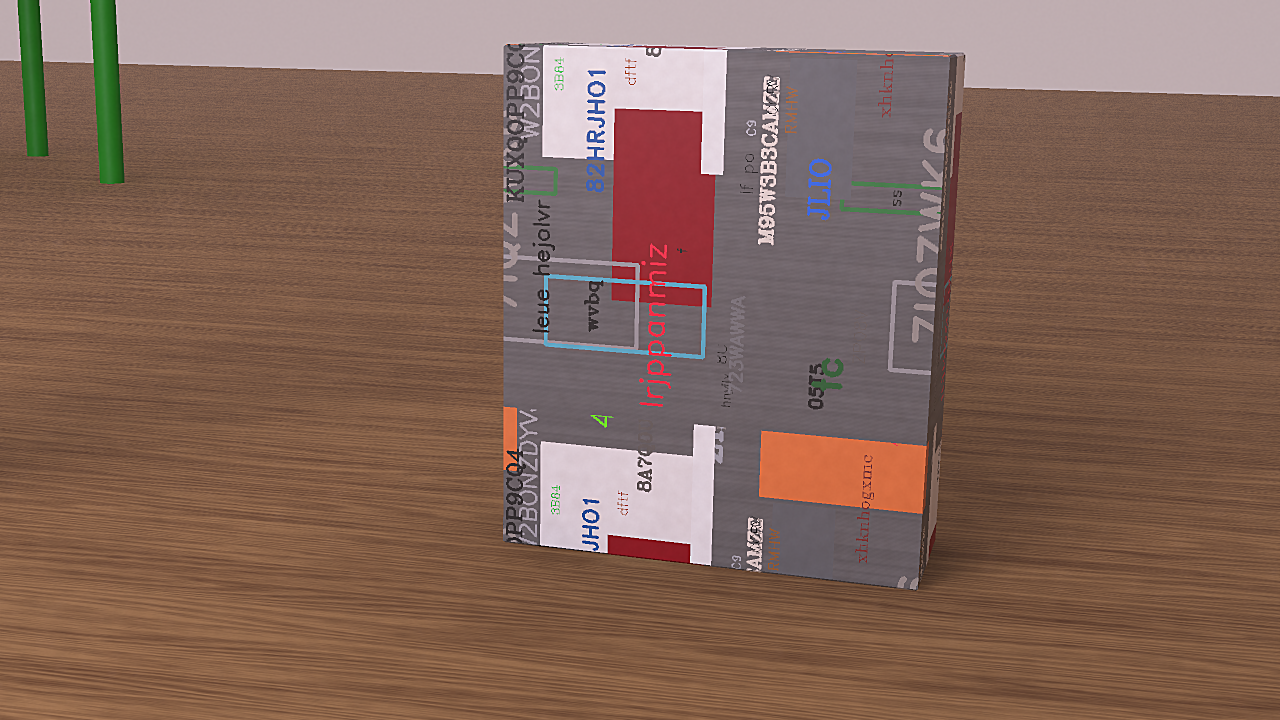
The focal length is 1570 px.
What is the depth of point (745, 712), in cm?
47.7
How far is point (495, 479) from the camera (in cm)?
71.0
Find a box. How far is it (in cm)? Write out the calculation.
Position in the image: (728, 303)
Opposite edges: (721, 567), (735, 47)
Size in pixels = √((735 − 721)² + (567 − 47)²) = 520 px
Real size ≈ 19.5 cm
Distance from the camera = focal length × real size / size in pixels = 1570 × 19.5 / 520 = 58.9 cm
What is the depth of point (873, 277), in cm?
56.2
